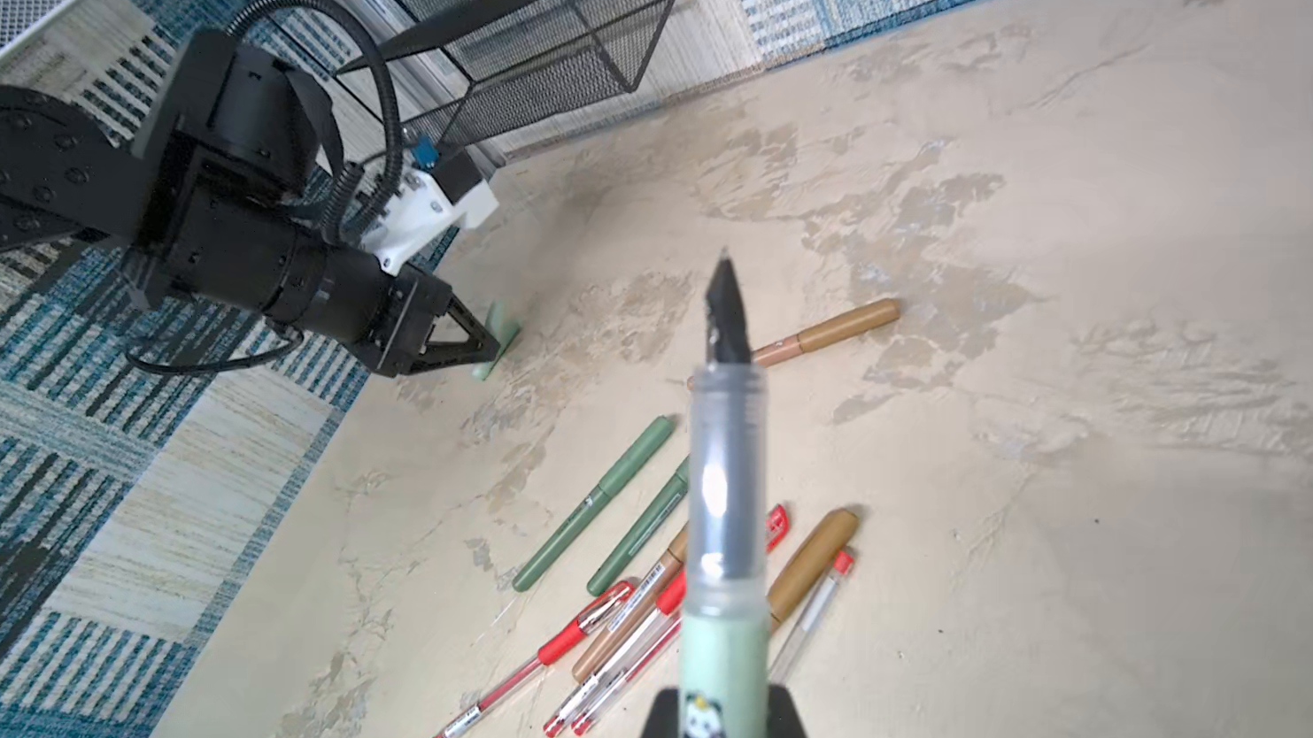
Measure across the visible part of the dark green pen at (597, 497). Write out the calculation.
Real span ≈ 13.7 cm
Endpoints: (516, 587), (669, 419)
Span in pixels = sqrt((669 - 516)^2 + (587 - 419)^2) = 227 px
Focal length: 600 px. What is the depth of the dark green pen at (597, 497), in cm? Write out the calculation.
Distance = focal length * real span / span in pixels = 600 * 13.7 / 227 = 36.2 cm
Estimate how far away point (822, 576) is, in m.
0.283
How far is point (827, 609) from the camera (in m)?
0.277
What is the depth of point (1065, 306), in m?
0.294
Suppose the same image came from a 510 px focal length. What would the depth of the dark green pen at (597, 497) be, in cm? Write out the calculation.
Distance = focal length * real span / span in pixels = 510 * 13.7 / 227 = 30.8 cm
